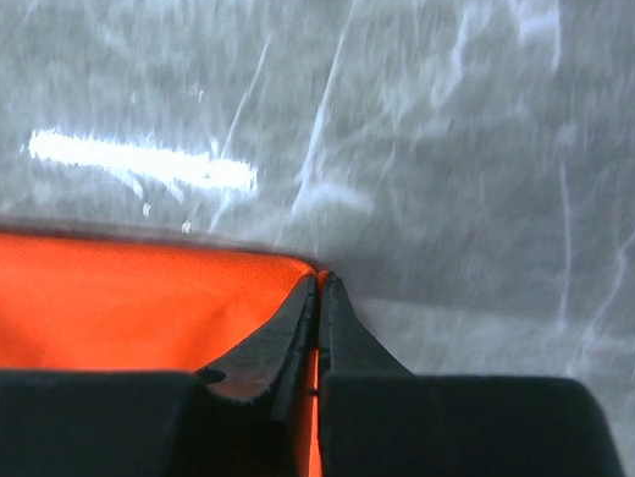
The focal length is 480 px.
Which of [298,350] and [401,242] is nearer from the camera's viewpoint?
[298,350]

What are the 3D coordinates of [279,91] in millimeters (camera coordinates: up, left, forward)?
(39, 10, 127)

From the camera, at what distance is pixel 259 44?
122 mm

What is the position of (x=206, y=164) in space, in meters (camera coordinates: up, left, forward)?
(0.022, 0.032, 0.141)

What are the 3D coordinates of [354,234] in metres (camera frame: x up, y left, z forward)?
(0.001, -0.011, 0.144)

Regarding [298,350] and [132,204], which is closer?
[298,350]

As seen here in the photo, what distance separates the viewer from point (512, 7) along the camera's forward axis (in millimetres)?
108

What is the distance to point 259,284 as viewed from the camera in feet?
0.503

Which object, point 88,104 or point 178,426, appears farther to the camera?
point 88,104

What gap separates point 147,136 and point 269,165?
0.037 metres

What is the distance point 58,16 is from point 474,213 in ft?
0.408

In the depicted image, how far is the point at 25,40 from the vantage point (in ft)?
0.433

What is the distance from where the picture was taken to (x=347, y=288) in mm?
154

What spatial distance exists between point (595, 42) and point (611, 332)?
0.088 metres

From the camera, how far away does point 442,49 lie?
0.115 meters

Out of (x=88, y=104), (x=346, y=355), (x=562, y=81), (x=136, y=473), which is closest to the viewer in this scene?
(x=136, y=473)

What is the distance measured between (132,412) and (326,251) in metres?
0.117

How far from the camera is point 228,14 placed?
120 mm

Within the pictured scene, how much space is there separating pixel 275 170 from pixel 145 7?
0.053m

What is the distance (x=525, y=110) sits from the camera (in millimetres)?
119

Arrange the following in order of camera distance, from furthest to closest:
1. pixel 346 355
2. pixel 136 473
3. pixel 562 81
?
pixel 562 81, pixel 346 355, pixel 136 473

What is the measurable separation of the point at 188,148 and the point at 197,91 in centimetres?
1.7

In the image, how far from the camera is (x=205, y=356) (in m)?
0.174
